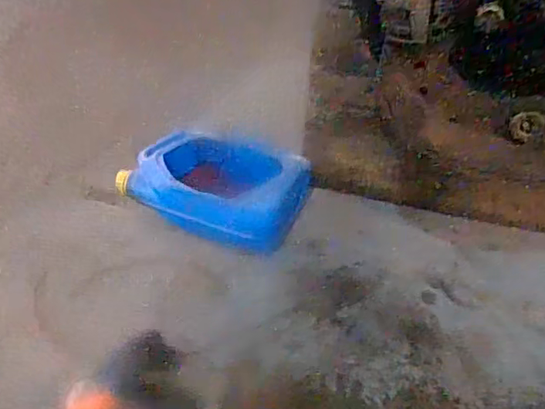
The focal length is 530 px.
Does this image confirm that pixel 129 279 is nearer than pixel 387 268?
No

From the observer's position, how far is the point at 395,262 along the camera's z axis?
2.447ft

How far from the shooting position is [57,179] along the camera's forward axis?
1.050 m

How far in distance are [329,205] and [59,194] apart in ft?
1.806

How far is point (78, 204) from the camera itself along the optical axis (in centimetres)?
103.3

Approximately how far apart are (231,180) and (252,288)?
0.181m

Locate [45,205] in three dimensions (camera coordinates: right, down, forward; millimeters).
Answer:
(-444, 4, 1014)

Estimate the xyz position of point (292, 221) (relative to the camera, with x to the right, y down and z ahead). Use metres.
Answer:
(0.031, 0.031, 0.854)

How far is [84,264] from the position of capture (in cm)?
88.7

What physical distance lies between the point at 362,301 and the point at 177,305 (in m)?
0.314

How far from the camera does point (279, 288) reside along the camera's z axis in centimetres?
83.2

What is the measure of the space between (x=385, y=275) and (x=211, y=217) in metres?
0.309

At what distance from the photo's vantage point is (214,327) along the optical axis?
2.783 feet

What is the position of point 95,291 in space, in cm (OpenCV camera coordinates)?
(-30.1, 14.7, 86.3)

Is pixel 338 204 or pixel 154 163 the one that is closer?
pixel 338 204

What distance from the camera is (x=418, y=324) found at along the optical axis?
0.696m

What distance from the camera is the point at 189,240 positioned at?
89.4 cm

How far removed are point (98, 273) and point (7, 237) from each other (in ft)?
0.589

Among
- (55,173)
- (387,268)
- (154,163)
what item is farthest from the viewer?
(55,173)

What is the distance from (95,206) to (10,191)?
16.1cm

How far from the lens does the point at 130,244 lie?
0.893 meters

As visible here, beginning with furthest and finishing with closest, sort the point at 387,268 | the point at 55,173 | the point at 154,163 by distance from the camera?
1. the point at 55,173
2. the point at 154,163
3. the point at 387,268

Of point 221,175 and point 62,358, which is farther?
point 221,175
